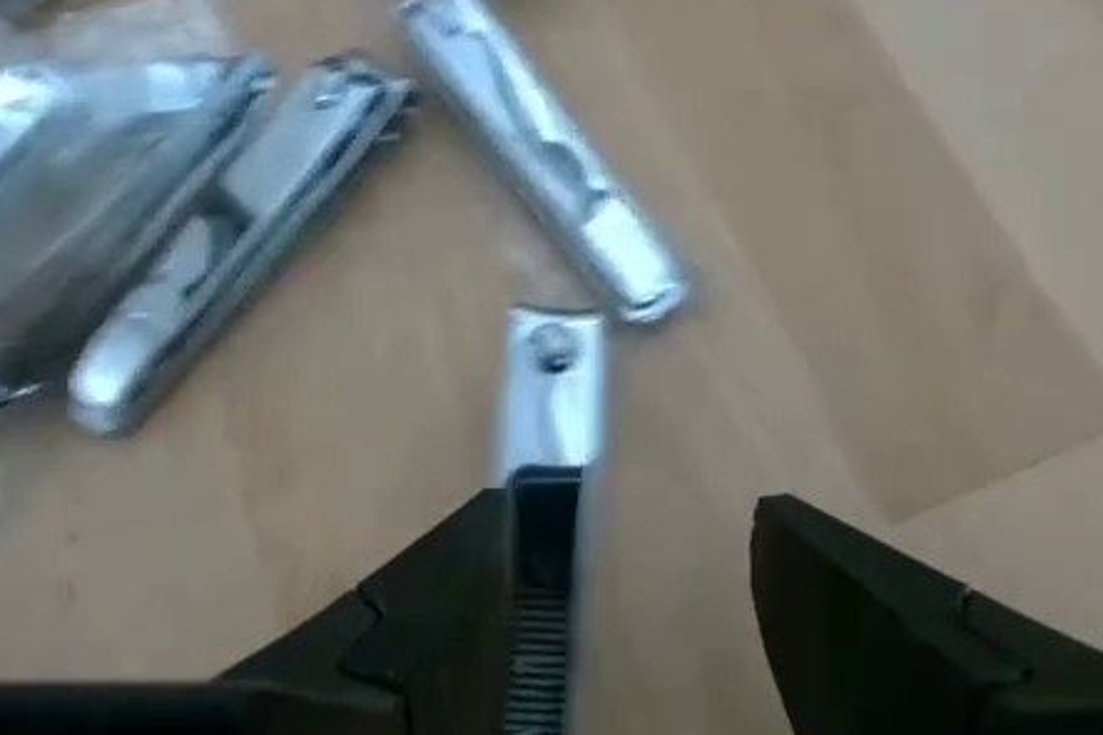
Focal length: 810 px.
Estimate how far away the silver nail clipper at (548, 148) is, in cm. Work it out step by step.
Real size ≈ 1.6 cm
Opposite edges: (509, 179), (576, 127)
Size in the image = √((576 − 509)² + (179 − 127)²) = 85 px
Distance = focal length × real size / size in the image = 810 × 1.6 / 85 = 15.2 cm
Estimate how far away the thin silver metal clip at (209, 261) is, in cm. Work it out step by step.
Real size ≈ 8.1 cm
Opposite edges: (72, 414), (383, 70)
Size in the image = √((383 − 72)² + (414 − 70)²) = 464 px
Distance = focal length × real size / size in the image = 810 × 8.1 / 464 = 14.1 cm
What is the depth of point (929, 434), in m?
0.133
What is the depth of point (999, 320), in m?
0.141
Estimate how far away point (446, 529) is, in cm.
9.0
